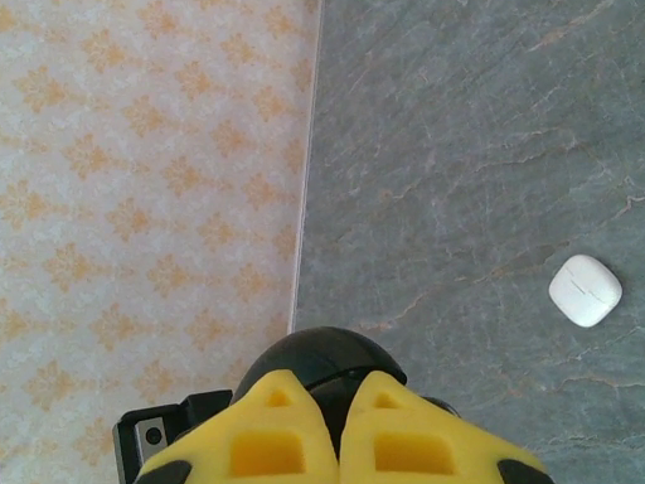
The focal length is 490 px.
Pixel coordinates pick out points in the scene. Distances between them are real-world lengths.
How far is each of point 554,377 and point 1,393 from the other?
0.588 m

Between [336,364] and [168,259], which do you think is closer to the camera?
[336,364]

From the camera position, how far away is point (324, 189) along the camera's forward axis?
0.676 metres

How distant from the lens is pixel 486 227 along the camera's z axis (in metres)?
0.446

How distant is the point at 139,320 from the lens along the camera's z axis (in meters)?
0.669

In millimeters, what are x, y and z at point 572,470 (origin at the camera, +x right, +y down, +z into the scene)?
(184, 168, 360)

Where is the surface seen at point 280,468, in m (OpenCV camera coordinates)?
(-0.006, 0.033, 0.074)

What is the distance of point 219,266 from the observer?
73.5 cm

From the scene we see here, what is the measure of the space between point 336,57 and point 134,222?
0.362 metres

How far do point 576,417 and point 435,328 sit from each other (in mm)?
153

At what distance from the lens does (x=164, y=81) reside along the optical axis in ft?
2.272

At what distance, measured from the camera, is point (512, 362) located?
0.411 m

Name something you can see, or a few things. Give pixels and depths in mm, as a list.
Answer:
- closed white case [585, 290]: 345 mm

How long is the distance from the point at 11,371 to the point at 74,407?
8.6 cm

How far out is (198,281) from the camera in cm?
71.6

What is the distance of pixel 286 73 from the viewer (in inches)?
31.67

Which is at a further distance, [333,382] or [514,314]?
[514,314]

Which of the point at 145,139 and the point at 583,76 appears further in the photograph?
the point at 145,139
